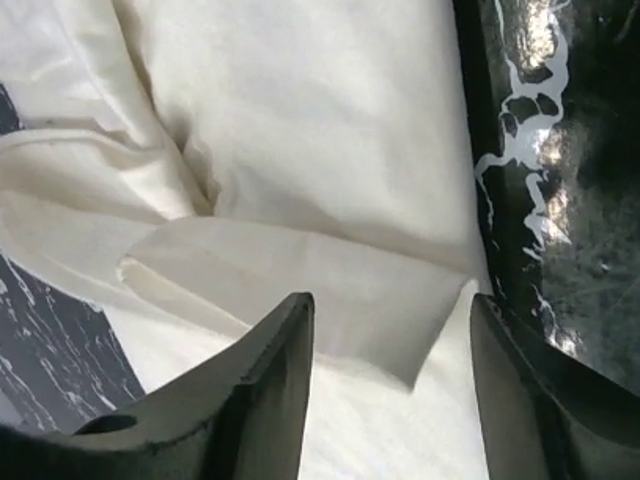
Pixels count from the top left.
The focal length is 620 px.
Operator: sideways offset the cream cloth at (282, 44) vs gripper
Tell me briefly.
Robot: Roughly 3.2 centimeters left for the cream cloth at (282, 44).
Operator: Advance the TCP 6 centimeters along its approach direction: would it remain short of the cream cloth at (282, 44)? Write 1 for yes and 0 for no.
Robot: 1
